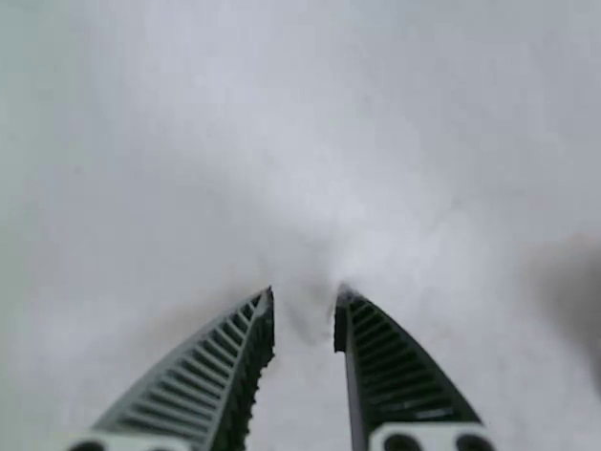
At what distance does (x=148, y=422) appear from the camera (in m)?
0.089

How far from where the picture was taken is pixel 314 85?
0.129 meters

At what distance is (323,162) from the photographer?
13.1cm

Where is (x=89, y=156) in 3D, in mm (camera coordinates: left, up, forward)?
(65, 21, 133)

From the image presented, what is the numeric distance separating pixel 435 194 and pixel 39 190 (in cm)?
12.4

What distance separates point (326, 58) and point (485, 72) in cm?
4.8

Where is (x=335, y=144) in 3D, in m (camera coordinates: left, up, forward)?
(-0.011, 0.025, 0.133)

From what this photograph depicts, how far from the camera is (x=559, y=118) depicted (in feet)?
0.428

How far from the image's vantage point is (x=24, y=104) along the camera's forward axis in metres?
0.128

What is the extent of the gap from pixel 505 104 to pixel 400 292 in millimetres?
65

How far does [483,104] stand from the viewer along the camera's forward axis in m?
0.133

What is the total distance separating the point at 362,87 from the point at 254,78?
0.032 metres

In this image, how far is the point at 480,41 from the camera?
129mm

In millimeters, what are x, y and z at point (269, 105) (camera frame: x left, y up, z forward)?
(9, 36, 129)

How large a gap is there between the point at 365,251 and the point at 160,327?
0.070 meters

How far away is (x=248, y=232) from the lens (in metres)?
0.132

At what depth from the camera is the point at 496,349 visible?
0.146 m

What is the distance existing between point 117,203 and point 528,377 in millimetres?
143
